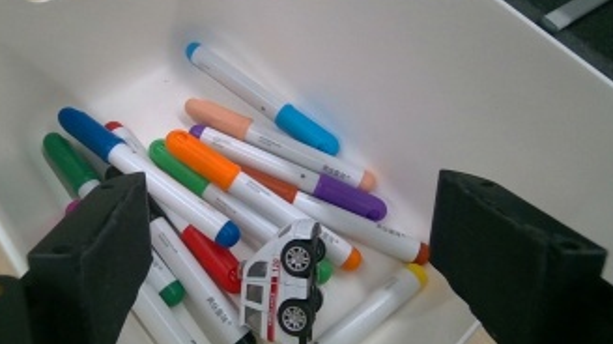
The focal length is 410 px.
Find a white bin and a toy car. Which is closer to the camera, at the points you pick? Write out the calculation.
White bin: at (356, 23), depth ≈ 21.2 cm
Toy car: at (281, 294), depth ≈ 19.2 cm
Comparison: 19.2 < 21.2
Answer: toy car
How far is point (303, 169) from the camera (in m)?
0.258
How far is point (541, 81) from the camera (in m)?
0.155
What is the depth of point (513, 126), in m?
0.174
